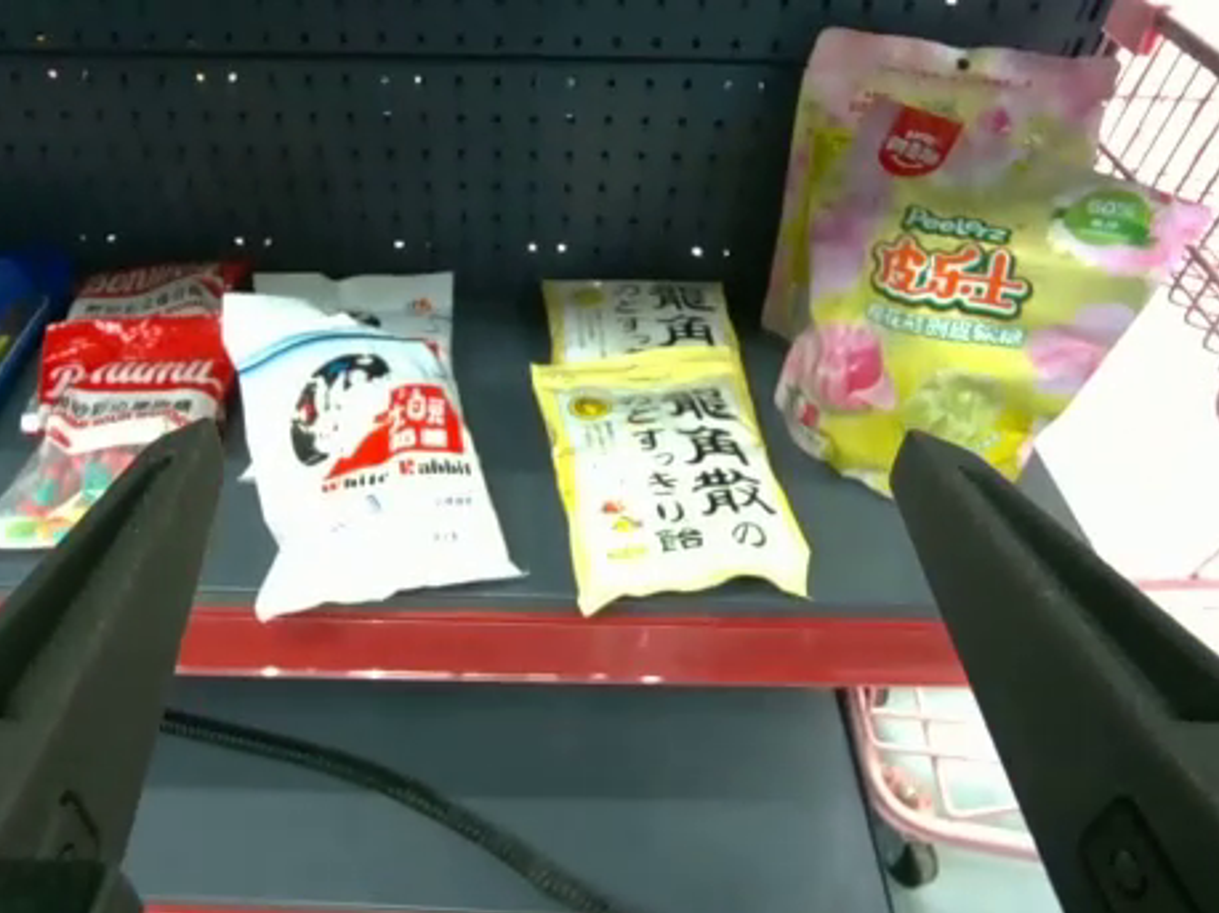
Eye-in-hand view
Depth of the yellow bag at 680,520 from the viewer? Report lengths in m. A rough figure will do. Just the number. 0.45
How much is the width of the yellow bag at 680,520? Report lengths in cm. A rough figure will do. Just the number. 11
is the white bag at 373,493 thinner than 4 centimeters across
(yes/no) no
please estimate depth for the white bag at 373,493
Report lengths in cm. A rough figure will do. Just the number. 43
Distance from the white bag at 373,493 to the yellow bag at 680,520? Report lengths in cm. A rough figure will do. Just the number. 15
